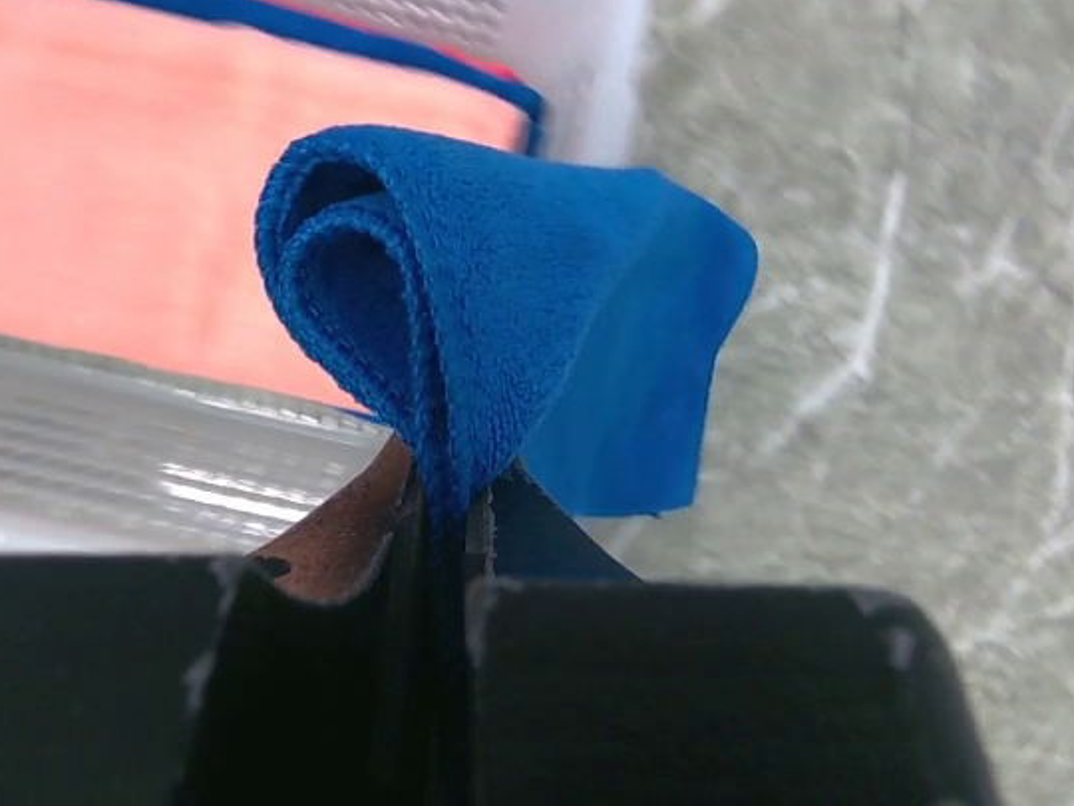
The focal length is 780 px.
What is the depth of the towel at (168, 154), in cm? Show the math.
Actual size ~ 12.5 cm
Edge pixels: (126, 358), (197, 21)
Apparent size = sqrt((197 - 126)**2 + (358 - 21)**2) = 344 px
Depth = focal length * actual size / apparent size = 780 * 12.5 / 344 = 28.3 cm
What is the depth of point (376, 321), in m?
0.12
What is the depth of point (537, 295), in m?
0.12
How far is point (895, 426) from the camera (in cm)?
39.2
